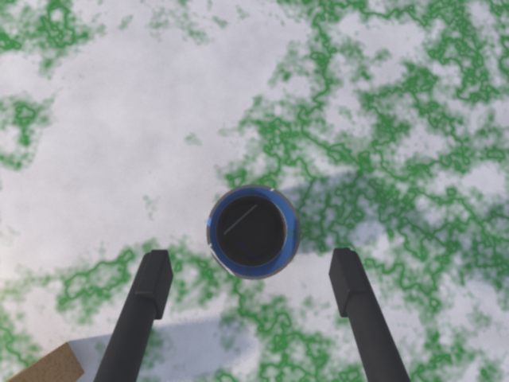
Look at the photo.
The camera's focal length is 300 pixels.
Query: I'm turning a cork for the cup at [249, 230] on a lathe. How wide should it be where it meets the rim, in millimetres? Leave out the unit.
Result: 49
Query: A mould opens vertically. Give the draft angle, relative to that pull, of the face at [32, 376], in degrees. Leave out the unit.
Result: 0
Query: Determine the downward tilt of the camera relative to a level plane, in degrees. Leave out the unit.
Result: 82
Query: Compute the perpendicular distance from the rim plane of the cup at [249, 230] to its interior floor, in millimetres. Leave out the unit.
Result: 51
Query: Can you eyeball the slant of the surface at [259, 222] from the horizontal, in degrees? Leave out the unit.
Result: 0
